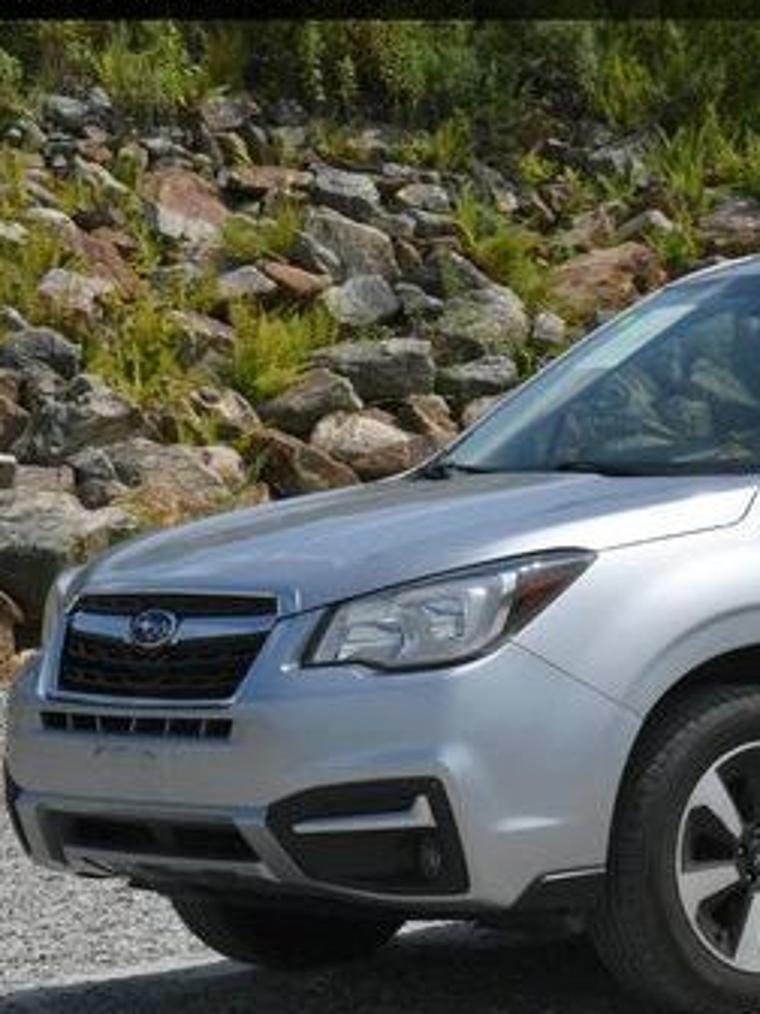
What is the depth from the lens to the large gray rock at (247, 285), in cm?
2060.9
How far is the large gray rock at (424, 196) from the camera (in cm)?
2203.1
